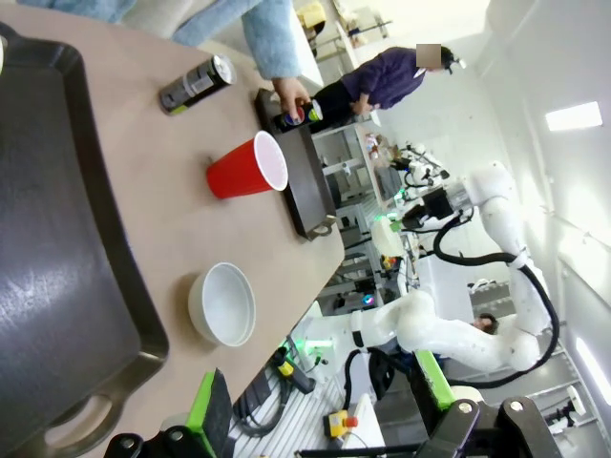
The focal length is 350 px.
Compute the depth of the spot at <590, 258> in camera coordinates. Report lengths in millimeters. 2721 millimeters, roughly.
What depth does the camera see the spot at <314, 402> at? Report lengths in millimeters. About 985 millimeters from the camera.
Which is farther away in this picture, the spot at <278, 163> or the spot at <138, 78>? The spot at <278, 163> is further away.
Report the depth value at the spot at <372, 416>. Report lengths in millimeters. Roughly 1236 millimeters.
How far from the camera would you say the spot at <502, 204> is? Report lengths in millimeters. 736 millimeters from the camera.
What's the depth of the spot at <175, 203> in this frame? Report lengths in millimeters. Around 444 millimeters.
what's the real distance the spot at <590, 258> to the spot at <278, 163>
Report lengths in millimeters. It comes to 3739 millimeters.
